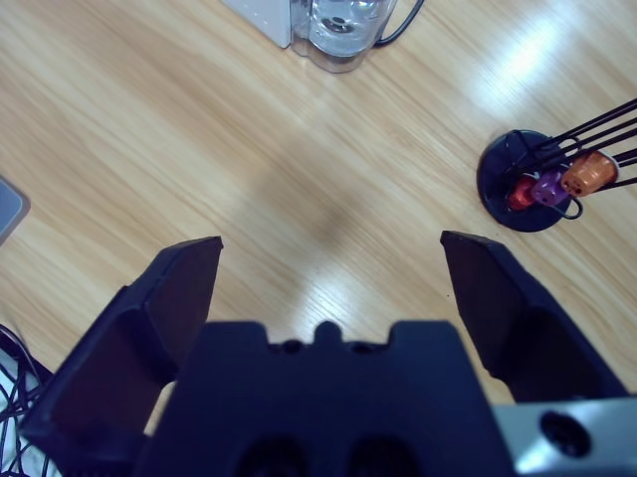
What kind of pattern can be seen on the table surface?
A light wood grain.

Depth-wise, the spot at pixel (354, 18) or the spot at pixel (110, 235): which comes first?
Pretty sure it's the spot at pixel (354, 18).

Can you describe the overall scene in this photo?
The camera looks down past dark gripper parts at a shiny tabletop that is mostly clear in the middle. A wire holder with a few small colourful capsules stands on the right, and part of a clear container is visible at the top. Some dark cables are bunched up in the lower left corner.

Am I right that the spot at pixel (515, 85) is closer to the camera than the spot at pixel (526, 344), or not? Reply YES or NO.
NO

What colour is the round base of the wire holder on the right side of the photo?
The round base is black.

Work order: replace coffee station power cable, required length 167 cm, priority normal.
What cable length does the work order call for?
The work order calls for a cable length of 167 cm.

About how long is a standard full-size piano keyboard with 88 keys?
A standard 88-key piano keyboard is about 1.2 metres long.

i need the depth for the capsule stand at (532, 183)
About 27.7 cm from the camera.

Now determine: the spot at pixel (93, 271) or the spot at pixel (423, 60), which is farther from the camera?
The spot at pixel (423, 60) is more distant.

